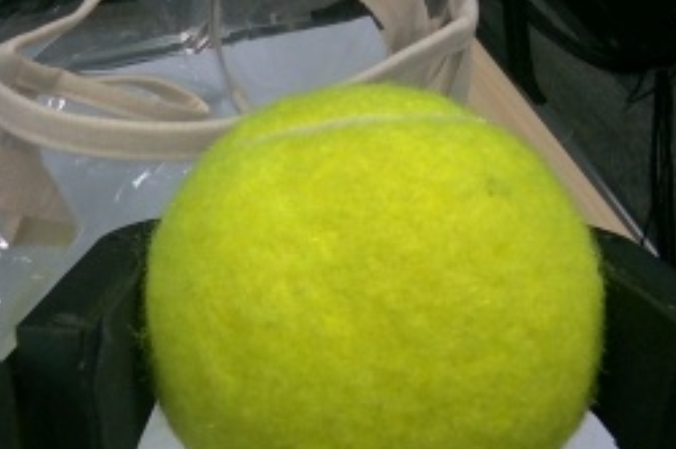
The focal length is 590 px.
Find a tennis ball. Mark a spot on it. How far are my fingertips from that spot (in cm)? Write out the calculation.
Where the fingertips would meet: at (356, 258), depth ~ 11.2 cm
Tennis ball: at (371, 296), depth ~ 6.6 cm
Forward = object depth - fingertip depth = 6.6 - 11.2 = -4.6 cm
Right of the fingertips ~ -0.2 cm
Down from the fingertips ~ 0.2 cm
Total distance = sqrt(forward**2 + right**2 + down**2) = sqrt((-4.6)**2 + (-0.2)**2 + 0.2**2) = 4.6 cm
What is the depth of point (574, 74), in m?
1.45
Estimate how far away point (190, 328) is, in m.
0.07
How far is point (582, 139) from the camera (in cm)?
133.9
